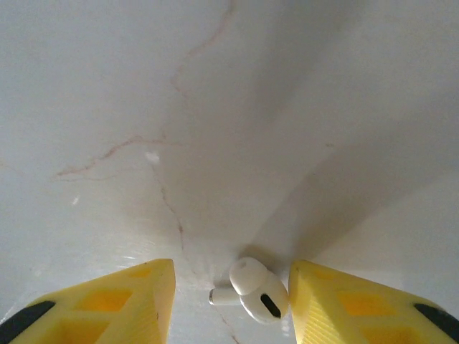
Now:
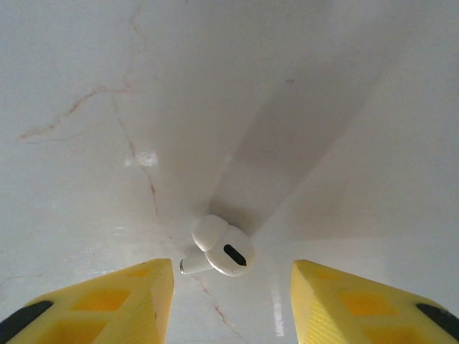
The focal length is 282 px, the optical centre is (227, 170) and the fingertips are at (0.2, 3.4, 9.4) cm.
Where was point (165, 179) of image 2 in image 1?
[194, 221]
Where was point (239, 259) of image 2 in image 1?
[275, 310]
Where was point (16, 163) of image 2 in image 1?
[50, 196]
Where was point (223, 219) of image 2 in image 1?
[262, 264]
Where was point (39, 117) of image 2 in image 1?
[75, 159]
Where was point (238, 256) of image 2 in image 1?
[273, 308]
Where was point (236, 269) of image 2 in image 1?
[268, 318]
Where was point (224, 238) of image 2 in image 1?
[262, 286]
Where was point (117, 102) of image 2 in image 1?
[152, 151]
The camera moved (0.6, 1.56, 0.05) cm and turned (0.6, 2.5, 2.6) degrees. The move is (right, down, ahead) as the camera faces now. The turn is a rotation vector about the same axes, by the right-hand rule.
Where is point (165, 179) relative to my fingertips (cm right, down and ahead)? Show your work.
Match in image 1: (194, 221)
Lens distortion: small
Without the rotation = (194, 221) rotated by (-0.6, -2.5, -2.6) degrees = (184, 226)
Disparity in y = 226 - 179 = 47 px
Pixels from centre = 226 - 170 = 56 px
Depth = (focal length × move down - pixels from centre × move ahead) / disparity = (282 × 1.56 - 56 × 0.05) / 47 = (439.92 - 2.8) / 47 = 437.12 / 47 = 9.3 cm
Right of the camera = (x - centre x) × depth / focal length = (165 - 227) × 9.3 / 282 = -2.0 cm
Down from the camera = (y - centre y) × depth / focal length = (179 - 170) × 9.3 / 282 = 0.3 cm
Offset = (right, down, depth) - fingertips = (-2.0, 0.3, 9.3) - (0.2, 3.4, 9.4) = (-2.2, -3.1, -0.1) cm
Between the fingers? no
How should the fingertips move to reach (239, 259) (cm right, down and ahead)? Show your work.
Match in image 1: (275, 310)
Lens distortion: small
Without the rotation = (275, 310) rotated by (-0.6, -2.5, -2.6) degrees = (269, 311)
Disparity in y = 311 - 259 = 52 px
Pixels from centre = 311 - 170 = 141 px
Depth = (focal length × move down - pixels from centre × move ahead) / disparity = (282 × 1.56 - 141 × 0.05) / 52 = (439.92 - 7.05) / 52 = 432.87 / 52 = 8.3 cm
Right of the camera = (x - centre x) × depth / focal length = (239 - 227) × 8.3 / 282 = 0.4 cm
Down from the camera = (y - centre y) × depth / focal length = (259 - 170) × 8.3 / 282 = 2.6 cm
Offset = (right, down, depth) - fingertips = (0.4, 2.6, 8.3) - (0.2, 3.4, 9.4) = (0.2, -0.8, -1.1) cm
Between the fingers? maybe
